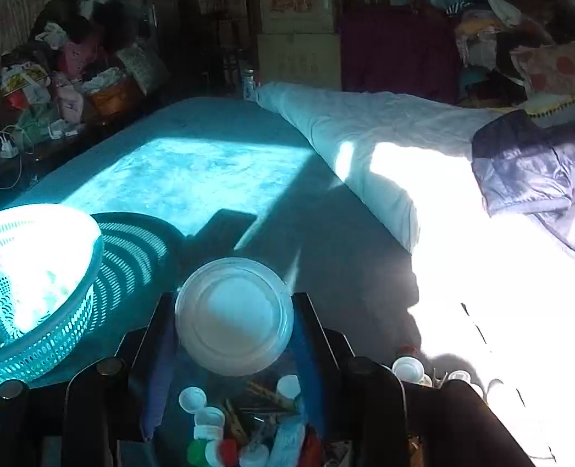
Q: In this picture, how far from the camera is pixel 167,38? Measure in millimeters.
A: 2097 millimeters
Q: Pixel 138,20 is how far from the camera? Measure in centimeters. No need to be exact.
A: 178 centimeters
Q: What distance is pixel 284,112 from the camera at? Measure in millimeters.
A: 1016 millimeters
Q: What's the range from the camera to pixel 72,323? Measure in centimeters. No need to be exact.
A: 32 centimeters
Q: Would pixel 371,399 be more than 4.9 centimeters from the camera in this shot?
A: yep
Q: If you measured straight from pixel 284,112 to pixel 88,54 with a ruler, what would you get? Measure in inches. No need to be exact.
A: 53 inches
